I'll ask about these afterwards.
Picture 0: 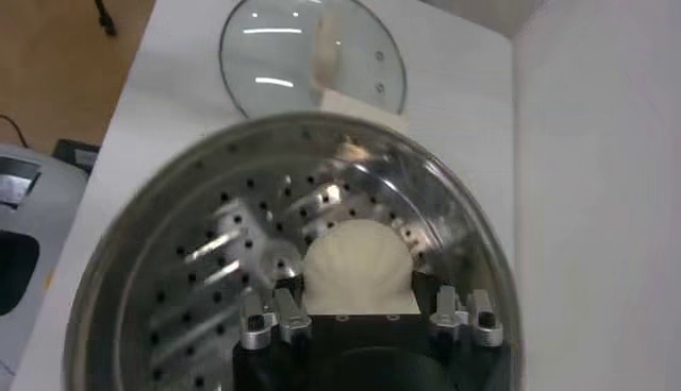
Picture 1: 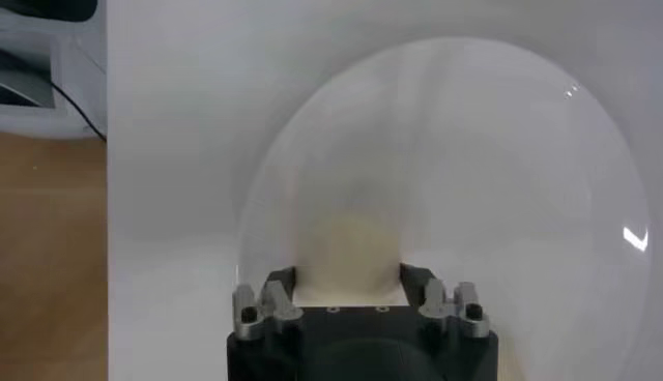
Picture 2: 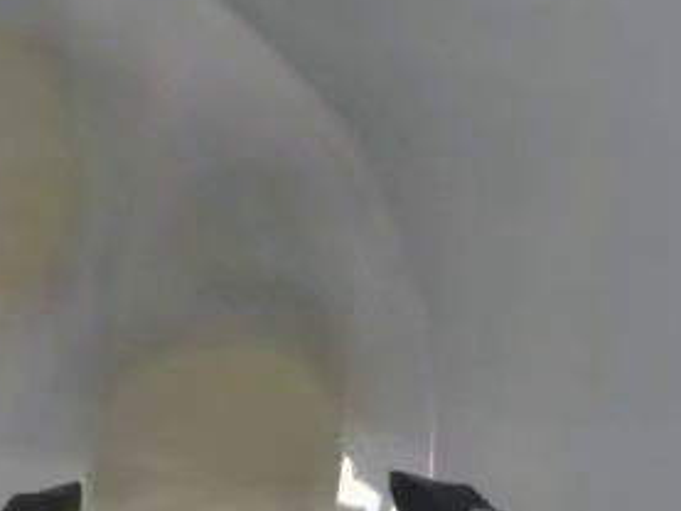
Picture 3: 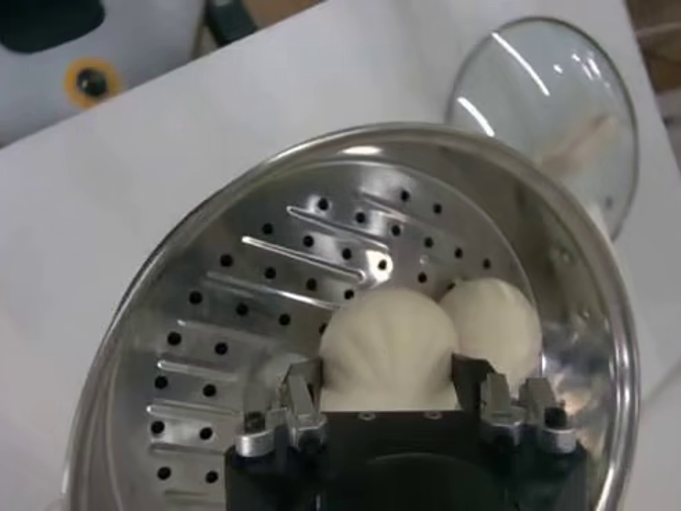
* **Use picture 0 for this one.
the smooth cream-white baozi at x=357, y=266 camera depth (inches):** 9
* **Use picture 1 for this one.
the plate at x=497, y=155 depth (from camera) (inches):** 10
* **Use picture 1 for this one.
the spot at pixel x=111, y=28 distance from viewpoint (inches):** 8
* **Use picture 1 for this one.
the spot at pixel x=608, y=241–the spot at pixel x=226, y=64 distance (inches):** 13
